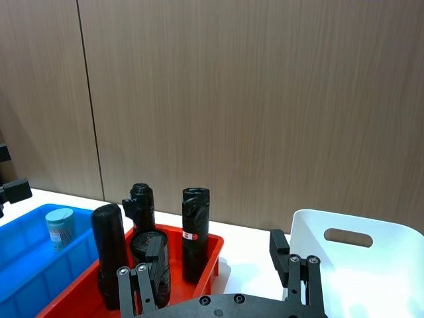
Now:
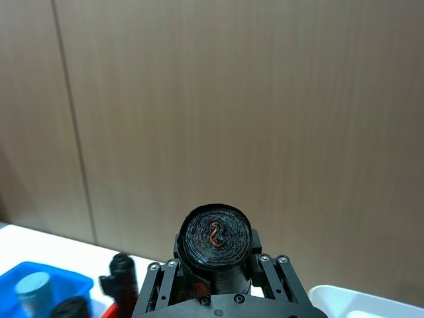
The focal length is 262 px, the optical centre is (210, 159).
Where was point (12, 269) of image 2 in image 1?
[37, 208]
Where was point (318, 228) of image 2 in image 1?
[301, 172]
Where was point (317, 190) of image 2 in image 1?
[301, 138]
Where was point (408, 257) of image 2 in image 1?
[371, 192]
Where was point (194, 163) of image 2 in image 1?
[197, 120]
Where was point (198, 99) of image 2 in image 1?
[203, 62]
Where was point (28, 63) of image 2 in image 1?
[48, 31]
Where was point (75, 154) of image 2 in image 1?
[88, 115]
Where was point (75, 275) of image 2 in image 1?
hidden
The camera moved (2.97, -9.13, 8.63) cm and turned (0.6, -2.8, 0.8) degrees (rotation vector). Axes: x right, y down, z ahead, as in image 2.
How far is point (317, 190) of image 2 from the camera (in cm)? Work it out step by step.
In image 1: (301, 138)
Lens distortion: small
With the camera's turn undone = (301, 138) rotated by (-0.6, 2.8, -0.8) degrees = (315, 139)
Disparity in y = 139 - 190 = -51 px
Pixels from centre = 139 - 159 = -20 px
Depth = (focal length * move down - pixels from centre * move ahead) / disparity = (262 * (-9.13) - (-20) * 8.63) / (-51) = (-2392.06 - (-172.6)) / (-51) = -2219.46 / (-51) = 43.5 cm
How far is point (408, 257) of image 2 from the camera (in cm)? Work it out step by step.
In image 1: (371, 192)
Lens distortion: small
With the camera's turn undone = (371, 192) rotated by (-0.6, 2.8, -0.8) degrees = (390, 193)
Disparity in y = 193 - 257 = -64 px
Pixels from centre = 193 - 159 = 34 px
Depth = (focal length * move down - pixels from centre * move ahead) / disparity = (262 * (-9.13) - 34 * 8.63) / (-64) = (-2392.06 - 293.42) / (-64) = -2685.48 / (-64) = 42.0 cm
